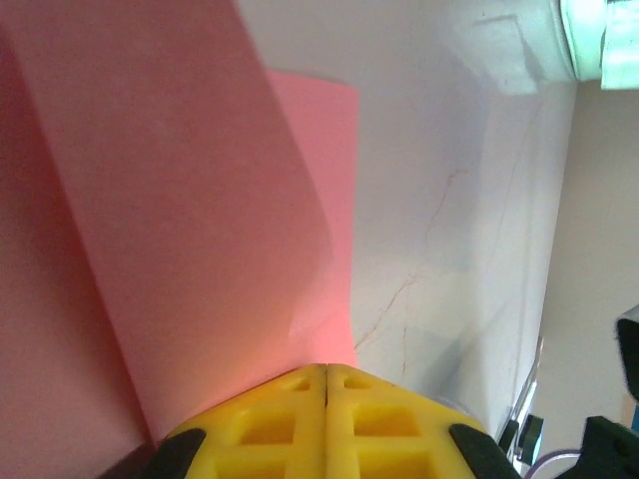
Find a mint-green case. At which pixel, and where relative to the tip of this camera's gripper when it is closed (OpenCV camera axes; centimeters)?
[599, 40], offset (22.8, -19.8, 22.5)

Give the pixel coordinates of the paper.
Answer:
(200, 200)

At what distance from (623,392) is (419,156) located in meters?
0.623

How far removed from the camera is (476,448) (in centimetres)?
5.7

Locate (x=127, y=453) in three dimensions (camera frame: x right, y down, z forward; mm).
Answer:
(-30, 34, 61)

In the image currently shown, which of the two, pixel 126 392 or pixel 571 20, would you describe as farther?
pixel 571 20

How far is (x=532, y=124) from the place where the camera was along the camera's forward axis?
0.275 meters

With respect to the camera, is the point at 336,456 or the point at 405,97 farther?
the point at 405,97

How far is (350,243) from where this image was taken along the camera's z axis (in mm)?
104

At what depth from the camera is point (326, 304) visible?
100mm

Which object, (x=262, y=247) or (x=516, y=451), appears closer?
(x=262, y=247)

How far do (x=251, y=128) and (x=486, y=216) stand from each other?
174 mm

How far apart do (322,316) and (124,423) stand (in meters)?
0.051

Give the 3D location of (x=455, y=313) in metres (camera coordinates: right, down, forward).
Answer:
(0.067, 0.037, 0.193)

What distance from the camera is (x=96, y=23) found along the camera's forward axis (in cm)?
4.8

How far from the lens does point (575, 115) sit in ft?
1.680

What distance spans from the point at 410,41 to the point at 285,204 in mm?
69

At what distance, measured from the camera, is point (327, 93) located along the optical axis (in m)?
0.087

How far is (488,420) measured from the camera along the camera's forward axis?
326 millimetres
